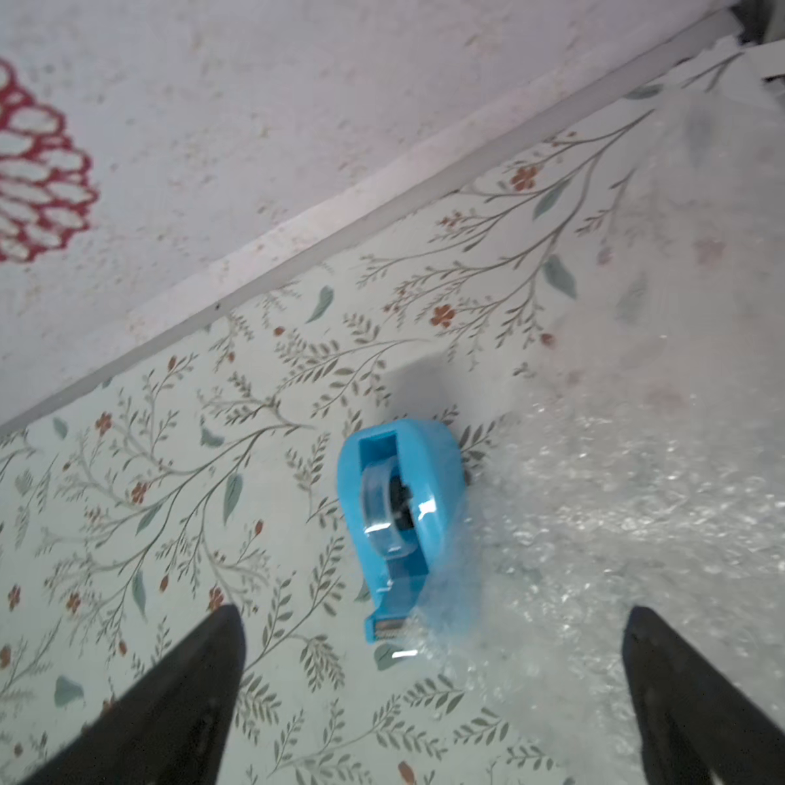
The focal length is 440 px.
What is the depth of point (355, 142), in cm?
29.1
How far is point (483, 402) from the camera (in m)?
0.245
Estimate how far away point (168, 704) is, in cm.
7.0
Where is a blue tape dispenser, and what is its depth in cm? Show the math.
Location: (401, 475)
Opposite edges: (351, 538), (464, 516)
Apparent size = √((464 - 351)² + (538 - 516)²) = 115 px
Real size ≈ 5.6 cm
Depth = focal length · real size / apparent size = 440 · 5.6 / 115 = 21.4 cm
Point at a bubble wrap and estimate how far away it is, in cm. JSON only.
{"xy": [776, 462], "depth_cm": 18.9}
